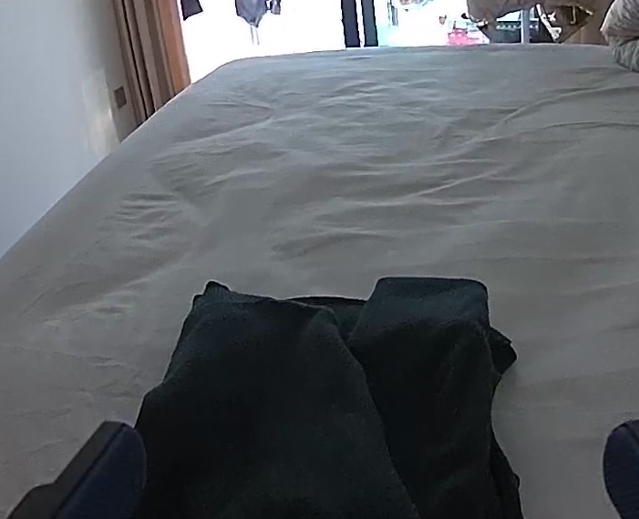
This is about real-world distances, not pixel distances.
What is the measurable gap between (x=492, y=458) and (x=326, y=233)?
36.0 cm

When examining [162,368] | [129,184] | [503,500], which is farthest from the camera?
[129,184]

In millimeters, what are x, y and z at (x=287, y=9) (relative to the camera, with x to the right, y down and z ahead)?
(-207, -1459, 3067)

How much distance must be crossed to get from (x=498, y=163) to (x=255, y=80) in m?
0.753

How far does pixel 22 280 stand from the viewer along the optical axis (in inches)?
24.61

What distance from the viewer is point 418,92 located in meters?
1.152

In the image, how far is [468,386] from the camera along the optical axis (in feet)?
1.361

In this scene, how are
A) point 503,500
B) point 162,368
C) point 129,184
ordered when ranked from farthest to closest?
point 129,184 > point 162,368 > point 503,500

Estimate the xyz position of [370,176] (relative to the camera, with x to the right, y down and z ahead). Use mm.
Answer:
(71, -117, 786)

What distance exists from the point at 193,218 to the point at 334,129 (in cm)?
36.1

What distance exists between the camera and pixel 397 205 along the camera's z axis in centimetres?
70.8

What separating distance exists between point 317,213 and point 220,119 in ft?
1.608

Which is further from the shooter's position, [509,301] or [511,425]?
[509,301]

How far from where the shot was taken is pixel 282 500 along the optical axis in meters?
0.312

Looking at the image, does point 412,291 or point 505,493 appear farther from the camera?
point 412,291

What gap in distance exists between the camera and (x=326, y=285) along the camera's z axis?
568mm

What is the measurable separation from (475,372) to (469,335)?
0.117ft

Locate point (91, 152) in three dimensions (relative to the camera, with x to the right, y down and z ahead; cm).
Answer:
(-90.5, -41.6, 206.9)

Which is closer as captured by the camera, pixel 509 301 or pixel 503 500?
pixel 503 500

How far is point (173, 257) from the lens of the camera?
0.644 metres

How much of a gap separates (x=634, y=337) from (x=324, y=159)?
0.542m

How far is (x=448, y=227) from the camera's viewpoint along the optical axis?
64.6 centimetres

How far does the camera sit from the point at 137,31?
7.473 ft
